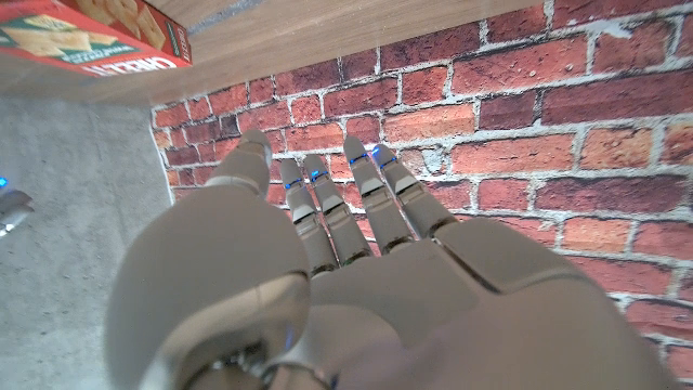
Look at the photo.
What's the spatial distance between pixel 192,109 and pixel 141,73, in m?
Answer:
Straight line: 0.302 m.
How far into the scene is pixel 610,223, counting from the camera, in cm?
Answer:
44.7 cm from the camera.
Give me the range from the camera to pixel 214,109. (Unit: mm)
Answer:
Its depth is about 795 mm.
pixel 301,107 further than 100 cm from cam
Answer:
No.
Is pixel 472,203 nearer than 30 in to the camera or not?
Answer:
Yes.
